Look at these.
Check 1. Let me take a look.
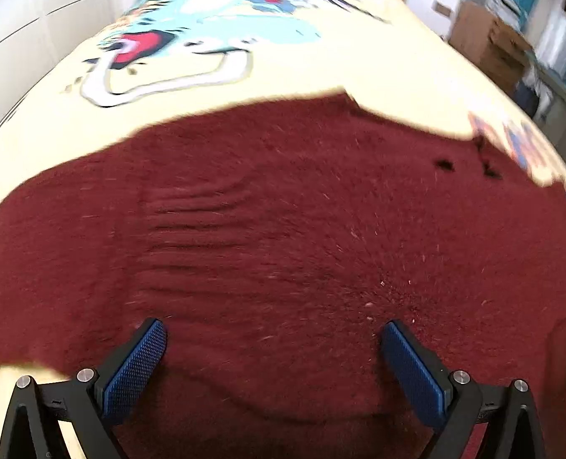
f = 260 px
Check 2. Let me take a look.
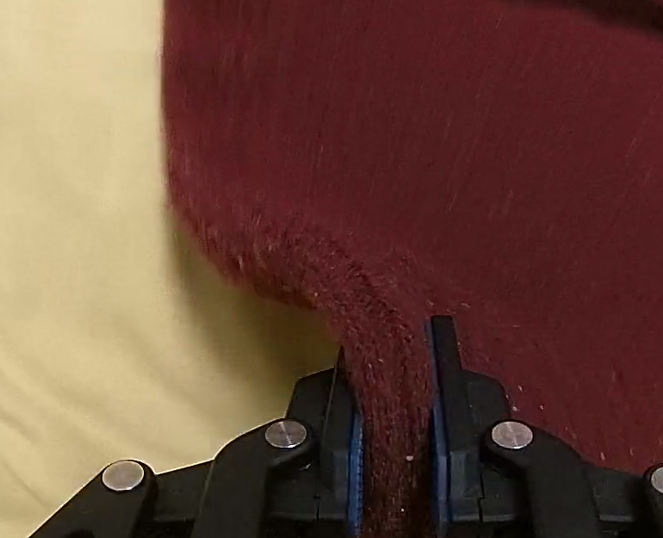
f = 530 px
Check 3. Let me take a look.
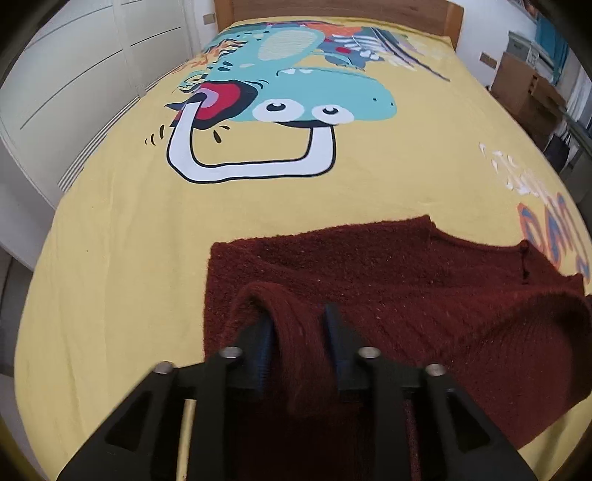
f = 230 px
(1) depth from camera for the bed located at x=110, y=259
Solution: 216 millimetres.
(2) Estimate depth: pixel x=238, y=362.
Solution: 71 millimetres.
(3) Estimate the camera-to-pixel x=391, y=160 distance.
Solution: 269 millimetres.
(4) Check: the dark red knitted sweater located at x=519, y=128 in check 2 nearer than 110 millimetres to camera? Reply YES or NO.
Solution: NO.
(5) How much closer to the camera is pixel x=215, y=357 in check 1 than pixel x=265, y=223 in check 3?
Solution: 110 millimetres.
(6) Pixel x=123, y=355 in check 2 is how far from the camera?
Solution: 187 millimetres.
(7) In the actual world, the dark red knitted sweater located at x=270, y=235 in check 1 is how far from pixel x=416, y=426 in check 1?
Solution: 148 millimetres.
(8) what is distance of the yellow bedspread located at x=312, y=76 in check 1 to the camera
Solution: 285 millimetres.
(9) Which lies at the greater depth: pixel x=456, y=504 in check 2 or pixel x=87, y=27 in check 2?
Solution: Pixel x=87, y=27 in check 2.
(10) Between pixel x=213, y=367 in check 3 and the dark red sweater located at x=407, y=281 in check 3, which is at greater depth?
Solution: The dark red sweater located at x=407, y=281 in check 3.
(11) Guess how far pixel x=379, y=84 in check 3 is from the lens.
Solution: 416 millimetres.
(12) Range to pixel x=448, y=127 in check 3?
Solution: 332 millimetres.
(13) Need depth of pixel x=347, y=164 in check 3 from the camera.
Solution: 264 millimetres.
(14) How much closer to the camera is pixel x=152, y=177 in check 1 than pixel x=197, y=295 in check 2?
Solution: 29 millimetres.
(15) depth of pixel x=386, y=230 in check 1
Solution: 161 millimetres.
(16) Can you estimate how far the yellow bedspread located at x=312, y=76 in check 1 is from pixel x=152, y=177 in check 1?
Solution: 235 millimetres.
